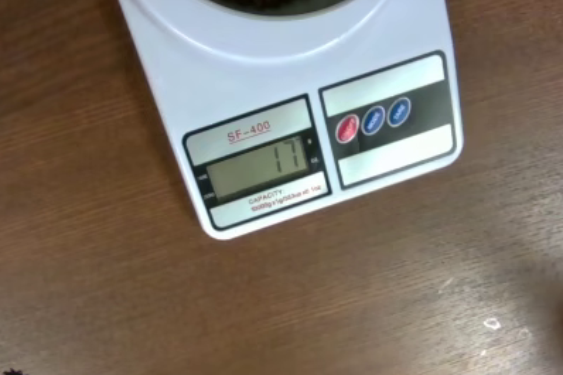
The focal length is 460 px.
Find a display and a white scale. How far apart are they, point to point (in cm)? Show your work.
Display: pixel (272, 163), depth: about 24.4 cm
White scale: pixel (306, 99), depth: about 23.4 cm
Difference across the image: about 3.5 cm
Depth difference = 24.4 - 23.4 = 1.0 cm
Straight-line distance = sqrt(difference across the image^2 + depth difference^2) = sqrt(3.5^2 + 1.0^2) = 3.6 cm
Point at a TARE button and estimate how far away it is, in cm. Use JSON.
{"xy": [372, 123], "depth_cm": 24.3}
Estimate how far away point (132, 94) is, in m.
0.247
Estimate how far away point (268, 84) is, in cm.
22.9
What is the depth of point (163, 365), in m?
0.289
